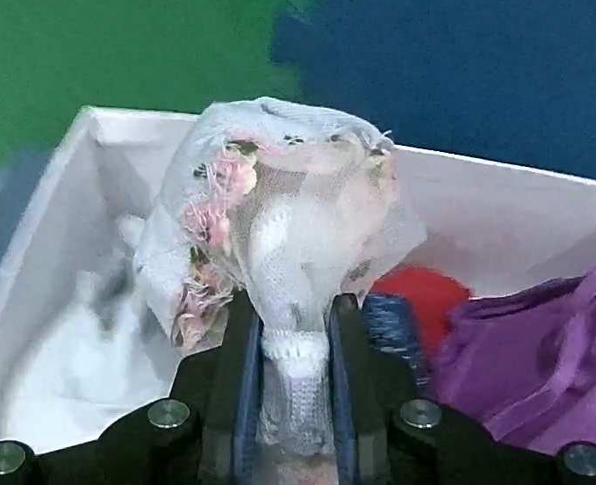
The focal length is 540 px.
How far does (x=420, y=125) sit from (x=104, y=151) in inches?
9.41

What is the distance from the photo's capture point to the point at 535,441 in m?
0.177

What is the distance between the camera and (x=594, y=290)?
0.606ft

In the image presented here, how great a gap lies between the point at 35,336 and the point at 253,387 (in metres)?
0.126

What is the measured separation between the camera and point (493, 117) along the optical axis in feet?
1.212

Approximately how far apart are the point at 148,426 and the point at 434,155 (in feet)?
0.600

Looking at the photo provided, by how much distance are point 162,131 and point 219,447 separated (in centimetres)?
17.9

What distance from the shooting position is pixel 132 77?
380 millimetres

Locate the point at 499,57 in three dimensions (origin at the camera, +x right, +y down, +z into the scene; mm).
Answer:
(135, -120, 329)

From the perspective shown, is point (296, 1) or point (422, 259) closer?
point (422, 259)

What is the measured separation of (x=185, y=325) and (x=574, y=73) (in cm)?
32.3

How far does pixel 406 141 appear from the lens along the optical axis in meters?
0.400

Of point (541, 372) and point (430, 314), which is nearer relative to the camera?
point (541, 372)

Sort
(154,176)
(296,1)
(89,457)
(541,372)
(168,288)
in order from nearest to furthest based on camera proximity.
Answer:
(89,457) < (168,288) < (541,372) < (154,176) < (296,1)

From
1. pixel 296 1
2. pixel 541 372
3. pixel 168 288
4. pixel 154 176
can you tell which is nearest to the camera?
pixel 168 288

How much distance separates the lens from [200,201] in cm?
13.3

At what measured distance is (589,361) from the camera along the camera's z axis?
7.08 inches

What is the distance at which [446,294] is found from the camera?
0.265 m

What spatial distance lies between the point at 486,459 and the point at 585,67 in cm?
33.8

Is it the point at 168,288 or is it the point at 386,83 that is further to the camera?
the point at 386,83

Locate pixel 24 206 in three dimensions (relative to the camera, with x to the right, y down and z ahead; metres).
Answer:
(-0.178, -0.019, 0.321)

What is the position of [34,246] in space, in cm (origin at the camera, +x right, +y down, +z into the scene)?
(-9.8, 0.4, 18.5)

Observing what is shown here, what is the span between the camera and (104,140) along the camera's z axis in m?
0.232
